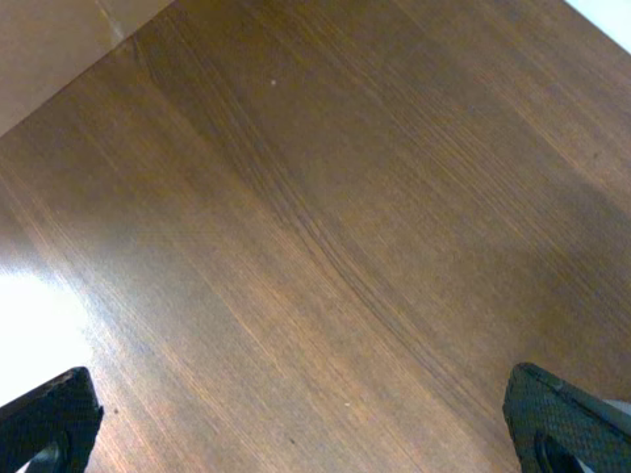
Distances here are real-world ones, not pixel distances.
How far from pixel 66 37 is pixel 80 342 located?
328mm

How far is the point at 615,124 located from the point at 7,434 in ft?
1.910

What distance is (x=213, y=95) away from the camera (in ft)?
1.613

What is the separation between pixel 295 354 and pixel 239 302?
78 millimetres

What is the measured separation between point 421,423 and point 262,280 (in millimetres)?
213

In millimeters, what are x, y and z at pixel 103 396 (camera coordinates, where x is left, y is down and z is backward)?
(217, 163, -429)

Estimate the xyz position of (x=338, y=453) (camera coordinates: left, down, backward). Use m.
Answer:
(-0.022, 0.212, -0.415)

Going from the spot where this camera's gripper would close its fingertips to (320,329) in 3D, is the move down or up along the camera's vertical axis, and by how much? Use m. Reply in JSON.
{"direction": "down", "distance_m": 0.061}

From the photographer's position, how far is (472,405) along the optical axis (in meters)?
0.421

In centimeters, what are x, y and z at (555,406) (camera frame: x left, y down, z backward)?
(-4.4, 3.1, -7.8)

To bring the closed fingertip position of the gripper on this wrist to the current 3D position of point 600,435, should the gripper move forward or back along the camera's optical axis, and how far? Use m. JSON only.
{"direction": "back", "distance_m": 0.028}

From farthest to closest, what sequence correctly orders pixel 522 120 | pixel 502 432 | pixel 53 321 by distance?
pixel 522 120, pixel 53 321, pixel 502 432

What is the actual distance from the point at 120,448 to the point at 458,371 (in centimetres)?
34.7

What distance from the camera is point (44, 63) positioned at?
0.455m

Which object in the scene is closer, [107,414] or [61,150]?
[107,414]

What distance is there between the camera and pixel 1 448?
0.066m

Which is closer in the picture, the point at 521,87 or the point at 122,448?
the point at 122,448

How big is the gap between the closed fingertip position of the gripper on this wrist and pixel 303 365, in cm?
35.0

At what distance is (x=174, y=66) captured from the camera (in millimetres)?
500

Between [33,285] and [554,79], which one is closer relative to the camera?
[33,285]

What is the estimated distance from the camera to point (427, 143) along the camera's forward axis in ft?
1.558

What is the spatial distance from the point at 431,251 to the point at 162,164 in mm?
311

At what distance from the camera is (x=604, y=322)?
1.423ft

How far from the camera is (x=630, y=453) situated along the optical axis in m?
0.062

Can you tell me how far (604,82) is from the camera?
487 mm

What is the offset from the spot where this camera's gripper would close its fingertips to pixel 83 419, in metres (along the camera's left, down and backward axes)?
(0.046, 0.005, 0.007)

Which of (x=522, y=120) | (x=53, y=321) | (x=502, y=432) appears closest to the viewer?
(x=502, y=432)
